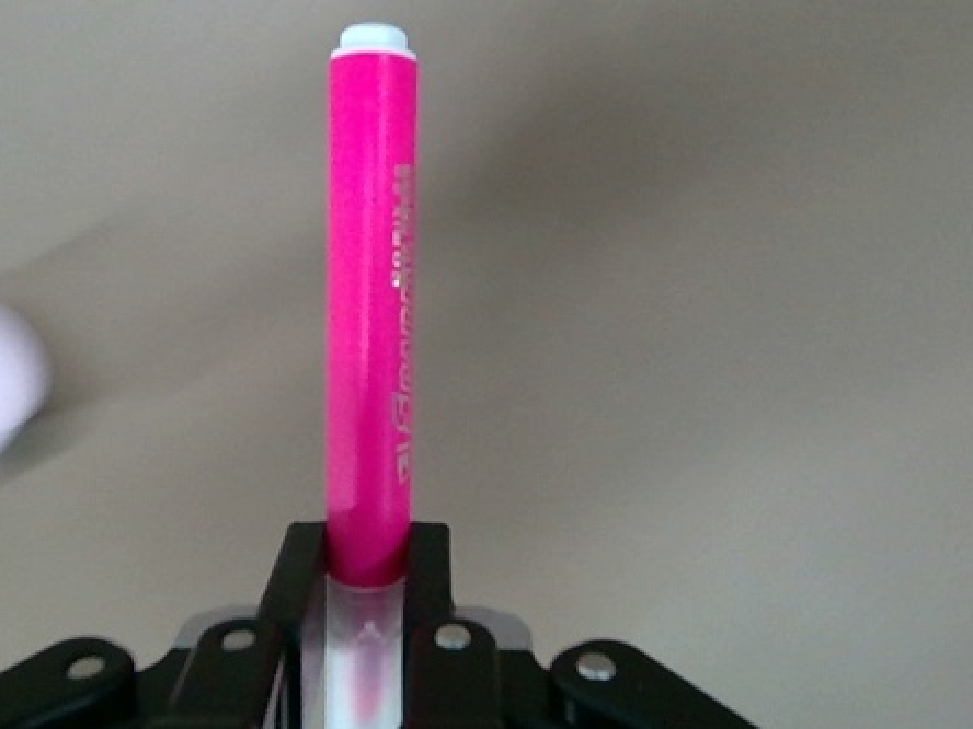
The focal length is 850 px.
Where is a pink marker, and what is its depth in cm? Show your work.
Location: (371, 66)
Endpoints: (368, 585), (373, 25)
Size in the image = sqrt((373 - 368)^2 + (585 - 25)^2) = 560 px
Real size ≈ 9.6 cm
Distance = focal length * real size / size in the image = 850 * 9.6 / 560 = 14.6 cm
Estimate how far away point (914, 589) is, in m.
0.484
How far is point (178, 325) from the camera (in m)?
0.413
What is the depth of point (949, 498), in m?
0.458
